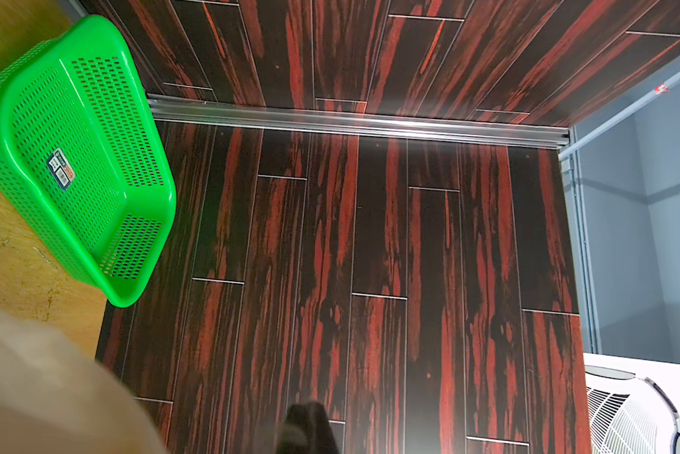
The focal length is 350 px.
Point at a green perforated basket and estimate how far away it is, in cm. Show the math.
Pixel: (72, 162)
Opposite edges: (25, 218), (154, 122)
Span in pixels = √((154 - 25)² + (218 - 122)²) = 161 px
Physical span ≈ 23.9 cm
Distance = focal length · physical span / span in pixels = 350 · 23.9 / 161 = 52.0 cm
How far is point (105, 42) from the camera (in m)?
0.484
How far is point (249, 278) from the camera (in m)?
0.728
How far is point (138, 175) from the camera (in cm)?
66.6
